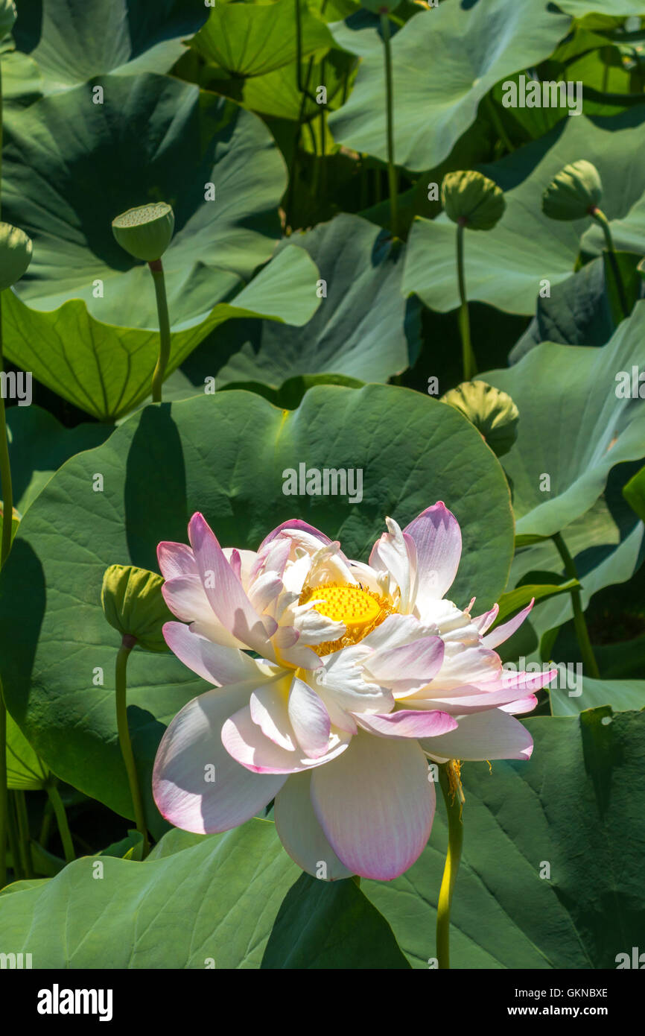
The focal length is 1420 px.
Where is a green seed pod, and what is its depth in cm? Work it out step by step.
Pixel: (135, 605)
Edges: (114, 565), (161, 651)
Span in the image = sqrt((161 - 114)**2 + (651 - 565)**2) = 98 px
True span ~ 5.6 cm
Distance from the camera = focal length * true span / span in the image = 1420 * 5.6 / 98 = 81.1 cm
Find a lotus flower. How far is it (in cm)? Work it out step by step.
Pixel: (331, 689)
Edges: (175, 717), (551, 677)
Span in the image = sqrt((551 - 175)**2 + (717 - 677)**2) = 378 px
True span ~ 17.3 cm
Distance from the camera = focal length * true span / span in the image = 1420 * 17.3 / 378 = 65.0 cm
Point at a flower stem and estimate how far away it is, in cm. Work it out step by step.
Pixel: (126, 738)
Edges: (124, 635), (143, 857)
Span in the image = sqrt((143 - 124)**2 + (857 - 635)**2) = 223 px
True span ~ 13.3 cm
Distance from the camera = focal length * true span / span in the image = 1420 * 13.3 / 223 = 84.7 cm
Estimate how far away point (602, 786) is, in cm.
79.3
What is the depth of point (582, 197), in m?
1.249
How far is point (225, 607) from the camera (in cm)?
65.9
